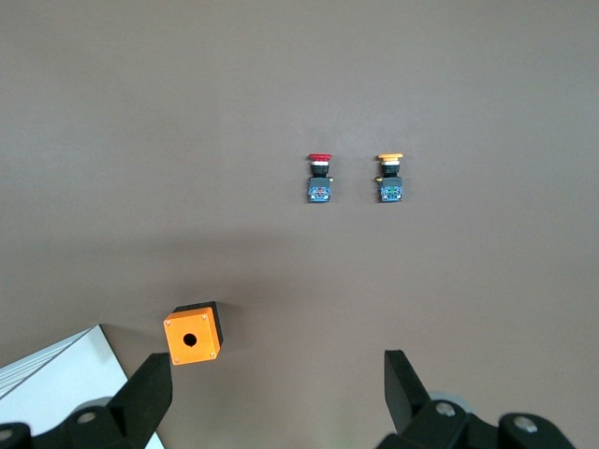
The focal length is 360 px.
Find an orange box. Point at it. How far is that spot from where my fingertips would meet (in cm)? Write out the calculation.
Where the fingertips would meet: at (277, 357), depth ≈ 16.4 cm
Orange box: at (192, 327), depth ≈ 57.6 cm
Forward = object depth − fingertip depth = 57.6 − 16.4 = 41.2 cm
Right of the fingertips ≈ -16.3 cm
Down from the fingertips ≈ 10.3 cm
Straight-line distance = √(forward² + right² + down²) = √(41.2² + (-16.3)² + 10.3²) = 45.5 cm
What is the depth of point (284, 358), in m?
0.649
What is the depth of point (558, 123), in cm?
60.1
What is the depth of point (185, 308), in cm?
62.8
